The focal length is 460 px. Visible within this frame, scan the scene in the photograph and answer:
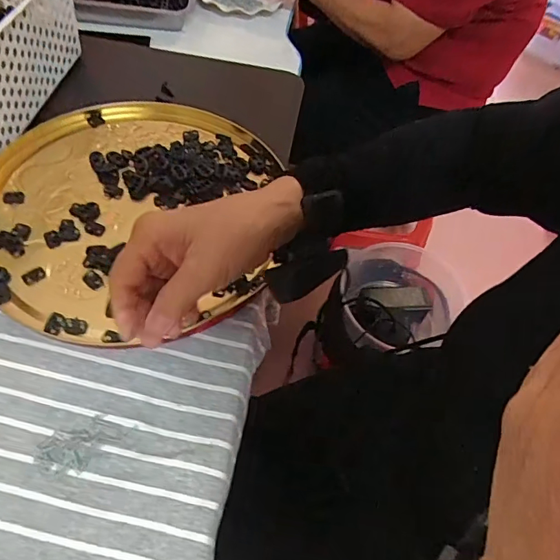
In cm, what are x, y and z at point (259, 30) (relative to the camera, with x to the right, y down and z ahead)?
(-3.8, -47.1, 86.0)

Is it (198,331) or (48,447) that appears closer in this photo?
(48,447)

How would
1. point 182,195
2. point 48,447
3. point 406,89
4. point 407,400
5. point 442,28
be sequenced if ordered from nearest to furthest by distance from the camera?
point 48,447 → point 182,195 → point 407,400 → point 442,28 → point 406,89

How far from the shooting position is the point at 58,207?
440mm

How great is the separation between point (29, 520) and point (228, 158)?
36.4 cm

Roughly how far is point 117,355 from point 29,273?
114mm

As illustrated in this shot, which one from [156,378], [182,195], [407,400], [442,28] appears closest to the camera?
[156,378]

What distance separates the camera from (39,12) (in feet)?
1.59

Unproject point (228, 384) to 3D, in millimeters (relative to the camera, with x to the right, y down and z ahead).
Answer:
(-40, 82, 362)

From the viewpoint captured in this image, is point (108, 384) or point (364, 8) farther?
point (364, 8)

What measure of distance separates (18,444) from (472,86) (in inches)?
38.03

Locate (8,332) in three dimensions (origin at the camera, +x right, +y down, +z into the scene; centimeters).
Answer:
(-21.7, 4.2, 37.0)

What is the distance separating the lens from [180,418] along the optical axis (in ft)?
1.12

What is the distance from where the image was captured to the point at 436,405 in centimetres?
50.4

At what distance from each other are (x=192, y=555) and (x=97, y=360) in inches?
6.21

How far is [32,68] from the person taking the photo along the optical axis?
489 mm

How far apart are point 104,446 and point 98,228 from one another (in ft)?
0.66

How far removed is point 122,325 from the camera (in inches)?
12.28

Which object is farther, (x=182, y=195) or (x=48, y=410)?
(x=182, y=195)

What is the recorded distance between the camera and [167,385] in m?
0.36

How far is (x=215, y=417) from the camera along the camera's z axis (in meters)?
0.34

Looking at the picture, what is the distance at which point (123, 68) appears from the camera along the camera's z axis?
2.084 feet

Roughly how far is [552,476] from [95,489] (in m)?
0.30
